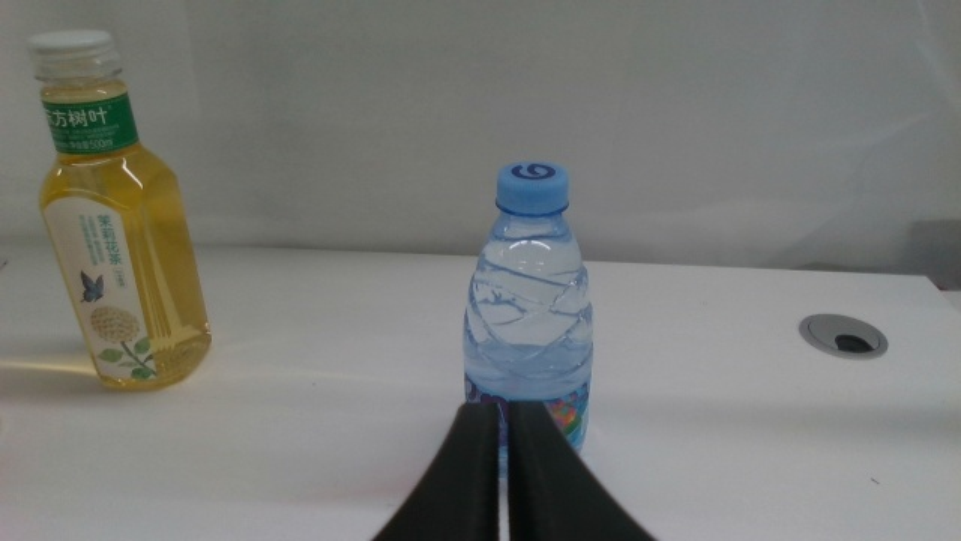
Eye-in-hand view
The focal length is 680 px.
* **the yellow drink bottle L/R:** left
